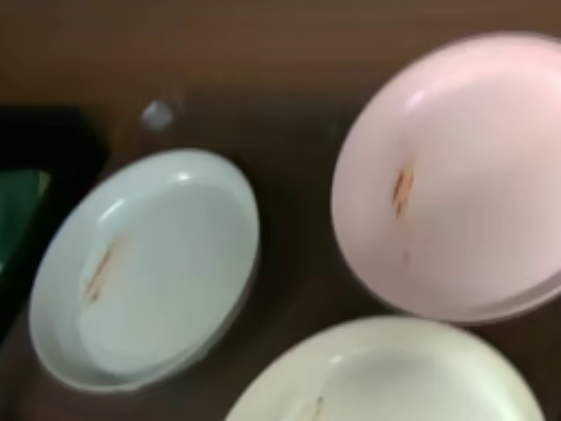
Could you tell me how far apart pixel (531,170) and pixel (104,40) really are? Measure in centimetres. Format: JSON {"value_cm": 46.9}
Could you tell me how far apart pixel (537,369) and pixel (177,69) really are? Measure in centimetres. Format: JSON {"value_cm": 42.5}
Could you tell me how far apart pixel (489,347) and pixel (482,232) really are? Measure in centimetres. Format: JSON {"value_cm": 8.3}
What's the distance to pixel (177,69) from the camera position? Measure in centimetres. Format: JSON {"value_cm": 66.0}
